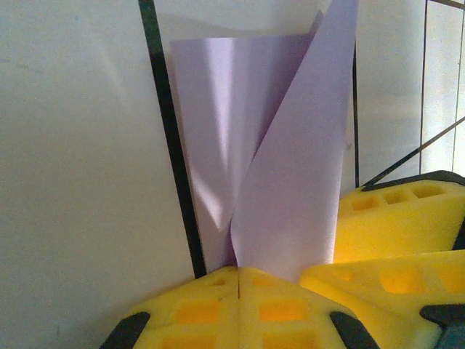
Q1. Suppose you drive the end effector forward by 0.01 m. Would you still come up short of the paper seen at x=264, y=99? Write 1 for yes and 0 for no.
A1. 1

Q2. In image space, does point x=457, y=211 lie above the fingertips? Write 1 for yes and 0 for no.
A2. 1

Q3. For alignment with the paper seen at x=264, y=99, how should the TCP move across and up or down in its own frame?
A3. 0.009 m to the right and 0.053 m up

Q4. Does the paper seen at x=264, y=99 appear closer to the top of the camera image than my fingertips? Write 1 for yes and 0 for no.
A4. 1

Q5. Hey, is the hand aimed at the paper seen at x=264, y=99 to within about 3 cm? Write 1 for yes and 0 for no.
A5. 0

